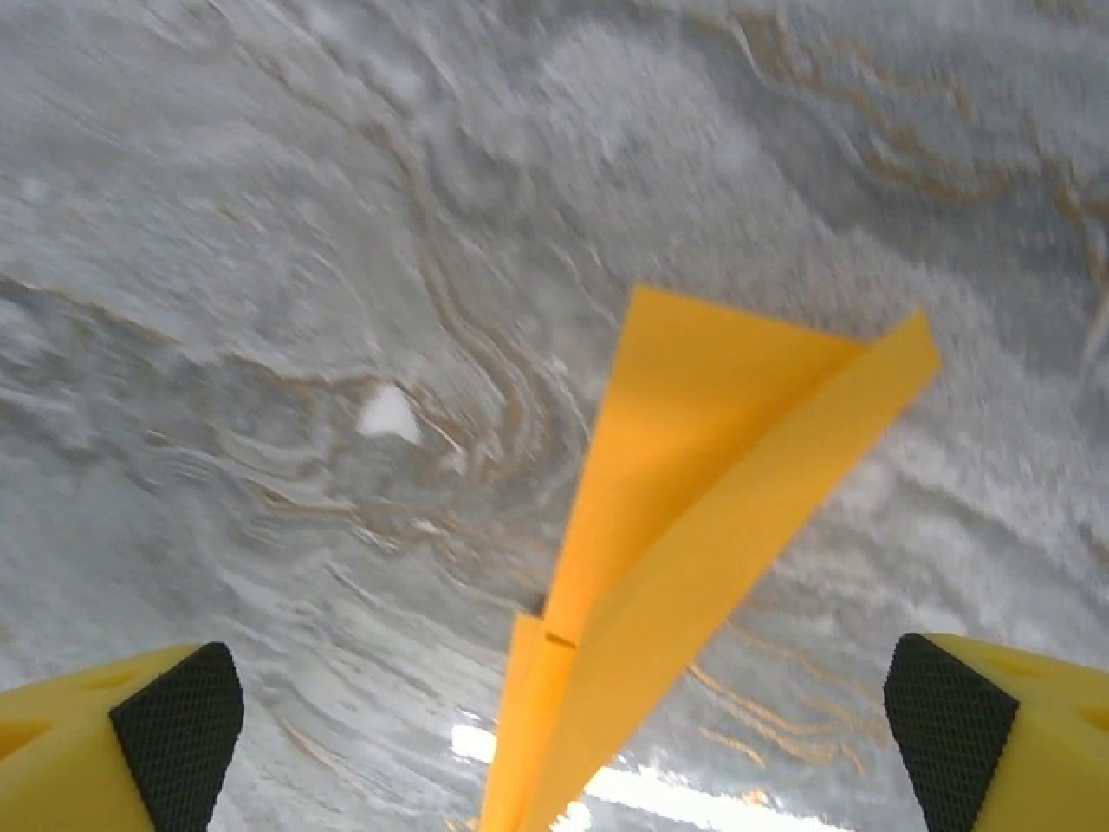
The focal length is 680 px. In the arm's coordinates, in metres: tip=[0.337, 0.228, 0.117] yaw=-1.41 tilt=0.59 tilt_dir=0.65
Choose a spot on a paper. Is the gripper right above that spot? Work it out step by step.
Paper: at (737, 415)
Where the gripper would land: (669, 569)
Offset right in the picture ≈ 0.019 m
Offset up in the picture ≈ 0.042 m
Picture right, in the arm's axes = (cos(yaw), sin(yaw)) = (cos(-1.41), sin(-1.41)) = (0.160, -0.987)
Picture up, in the arm's axes = (-sin(yaw), cos(yaw)) = (0.987, 0.160)
Move = offset right × picture right + offset up × picture up = 0.019 × (0.160, -0.987) + 0.042 × (0.987, 0.160) = (0.044, -0.012) m
Target = tip + move = (0.337, 0.228) + (0.044, -0.012) = (0.381, 0.216) m
Length of the move = √(0.044² + (-0.012)²) = 0.046 m
Lined up (within 0.02 m)? 0.046 ≥ 0.02, so no
